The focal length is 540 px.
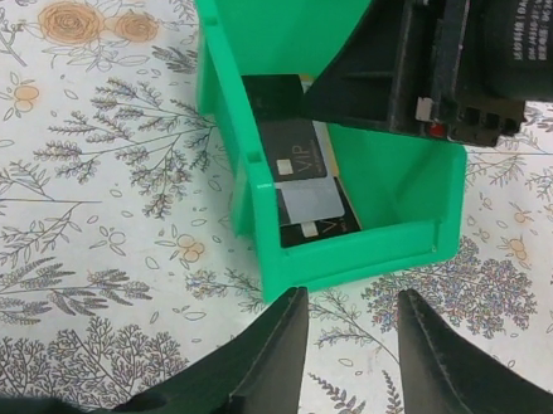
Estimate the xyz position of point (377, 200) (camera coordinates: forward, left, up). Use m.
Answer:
(0.352, -0.067, 0.004)

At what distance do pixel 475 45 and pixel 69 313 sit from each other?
0.235 meters

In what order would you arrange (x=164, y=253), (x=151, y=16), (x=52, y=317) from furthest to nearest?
1. (x=151, y=16)
2. (x=164, y=253)
3. (x=52, y=317)

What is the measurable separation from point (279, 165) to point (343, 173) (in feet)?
0.151

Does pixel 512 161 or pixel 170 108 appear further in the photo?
pixel 512 161

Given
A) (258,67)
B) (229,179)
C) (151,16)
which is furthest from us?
(151,16)

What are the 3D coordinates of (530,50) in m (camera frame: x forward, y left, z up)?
(0.193, -0.095, 0.059)

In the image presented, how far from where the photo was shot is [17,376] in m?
0.276

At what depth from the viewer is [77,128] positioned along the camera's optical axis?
350 millimetres

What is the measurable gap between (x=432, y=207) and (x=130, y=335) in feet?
0.584

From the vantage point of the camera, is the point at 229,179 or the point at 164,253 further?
the point at 229,179

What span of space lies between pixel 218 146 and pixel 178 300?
4.17 inches

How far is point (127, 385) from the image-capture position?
0.918 ft

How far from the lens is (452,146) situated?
27.9 cm

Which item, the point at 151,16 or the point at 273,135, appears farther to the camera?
the point at 151,16

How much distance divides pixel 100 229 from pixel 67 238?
0.017 metres

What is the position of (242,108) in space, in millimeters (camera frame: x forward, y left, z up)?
(275, 16, 48)

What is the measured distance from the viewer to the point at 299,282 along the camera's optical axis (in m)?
0.286

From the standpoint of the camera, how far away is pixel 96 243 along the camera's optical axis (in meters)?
0.315

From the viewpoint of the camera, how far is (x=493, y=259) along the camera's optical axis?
0.348 m

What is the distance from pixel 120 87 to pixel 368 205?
17.7 cm

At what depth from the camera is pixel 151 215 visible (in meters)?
0.328

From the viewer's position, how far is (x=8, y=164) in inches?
13.05
